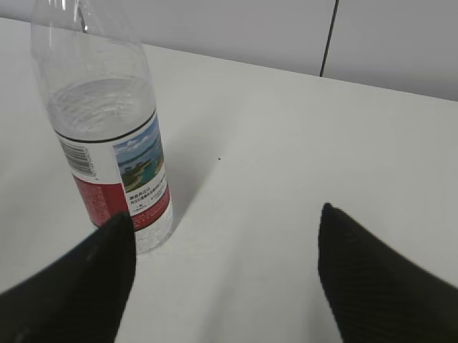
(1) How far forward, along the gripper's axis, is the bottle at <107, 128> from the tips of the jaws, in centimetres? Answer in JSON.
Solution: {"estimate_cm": 10.1}
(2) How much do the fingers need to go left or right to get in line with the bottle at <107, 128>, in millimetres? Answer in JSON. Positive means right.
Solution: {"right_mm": -69}
